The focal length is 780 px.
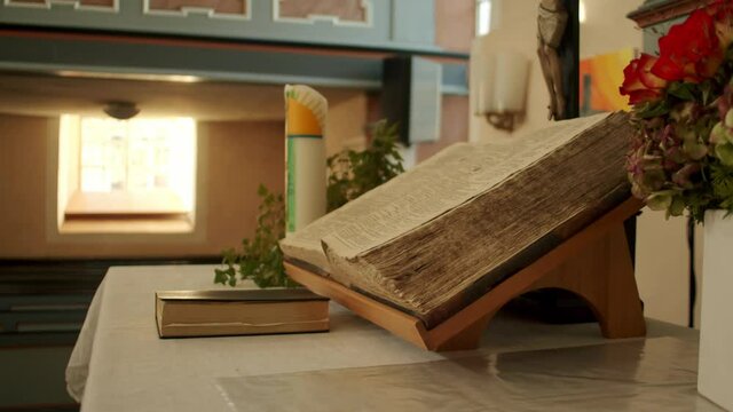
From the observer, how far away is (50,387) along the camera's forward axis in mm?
4746

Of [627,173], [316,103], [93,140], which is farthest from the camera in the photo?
[93,140]

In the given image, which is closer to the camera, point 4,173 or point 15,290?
point 15,290

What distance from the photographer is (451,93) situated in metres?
5.48

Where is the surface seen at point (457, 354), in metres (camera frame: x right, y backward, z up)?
(0.11, -0.93, -0.18)

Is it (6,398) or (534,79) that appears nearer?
(534,79)

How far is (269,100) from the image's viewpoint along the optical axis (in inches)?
246

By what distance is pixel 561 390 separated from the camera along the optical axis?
769 mm

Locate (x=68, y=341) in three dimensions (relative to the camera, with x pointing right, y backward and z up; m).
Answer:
(-1.93, -5.06, -0.88)

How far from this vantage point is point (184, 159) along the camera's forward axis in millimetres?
8375

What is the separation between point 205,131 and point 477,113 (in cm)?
445

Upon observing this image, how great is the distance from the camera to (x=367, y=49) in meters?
5.34

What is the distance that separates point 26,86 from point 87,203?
283 cm

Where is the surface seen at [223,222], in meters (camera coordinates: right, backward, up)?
(-1.47, -8.03, -0.17)

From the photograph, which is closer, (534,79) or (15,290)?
(534,79)

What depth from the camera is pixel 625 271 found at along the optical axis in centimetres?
101

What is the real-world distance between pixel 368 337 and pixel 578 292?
0.28 m

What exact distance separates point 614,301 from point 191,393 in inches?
22.4

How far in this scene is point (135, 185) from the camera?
8.34 metres

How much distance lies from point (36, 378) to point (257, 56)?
2.46 m

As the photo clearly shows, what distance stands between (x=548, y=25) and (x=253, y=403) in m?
0.77

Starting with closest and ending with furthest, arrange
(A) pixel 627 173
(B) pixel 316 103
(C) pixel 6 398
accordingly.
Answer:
(A) pixel 627 173 → (B) pixel 316 103 → (C) pixel 6 398

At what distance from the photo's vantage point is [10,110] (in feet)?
23.0
